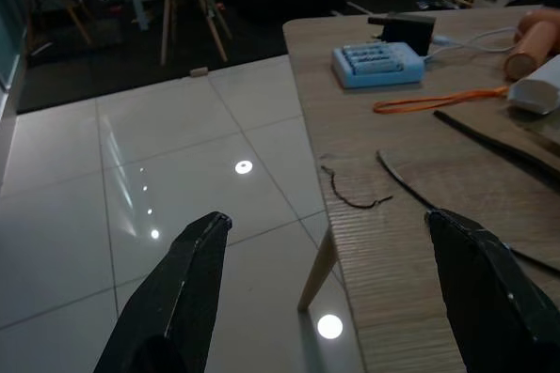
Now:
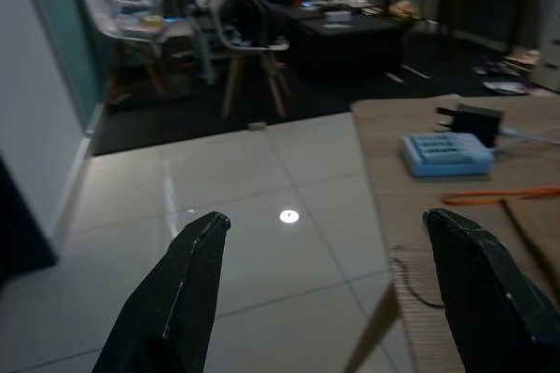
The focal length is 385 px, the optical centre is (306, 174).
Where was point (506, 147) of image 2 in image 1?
[439, 55]
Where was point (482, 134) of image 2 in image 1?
[414, 43]
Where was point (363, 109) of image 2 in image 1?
[294, 27]
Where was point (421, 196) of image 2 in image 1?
[351, 107]
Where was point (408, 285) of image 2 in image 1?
[334, 189]
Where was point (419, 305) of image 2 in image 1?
[344, 208]
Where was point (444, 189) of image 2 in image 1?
[376, 98]
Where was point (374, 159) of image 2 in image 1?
[304, 75]
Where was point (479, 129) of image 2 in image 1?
[411, 37]
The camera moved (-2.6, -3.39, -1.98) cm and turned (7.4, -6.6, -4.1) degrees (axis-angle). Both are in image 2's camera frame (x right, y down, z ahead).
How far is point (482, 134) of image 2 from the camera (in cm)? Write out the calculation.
Match in image 1: (414, 43)
Lens distortion: small
Without the rotation = (414, 43) rotated by (-7.4, 6.6, 4.1) degrees = (467, 102)
Disparity in y = 102 − 134 = -32 px
Pixels from centre = 102 − 174 = -72 px
Depth = (focal length × move down − pixels from centre × move ahead) ÷ disparity = (385 × (-3.39) − (-72) × (-1.98)) ÷ (-32) = (-1305.15 − 142.56) ÷ (-32) = -1447.71 ÷ (-32) = 45.2 cm
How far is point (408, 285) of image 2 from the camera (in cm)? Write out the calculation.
Match in image 1: (334, 189)
Lens distortion: small
Without the rotation = (334, 189) rotated by (-7.4, 6.6, 4.1) degrees = (377, 244)
Disparity in y = 244 − 285 = -41 px
Pixels from centre = 244 − 174 = 70 px
Depth = (focal length × move down − pixels from centre × move ahead) ÷ disparity = (385 × (-3.39) − 70 × (-1.98)) ÷ (-41) = (-1305.15 − (-138.6)) ÷ (-41) = -1166.55 ÷ (-41) = 28.5 cm
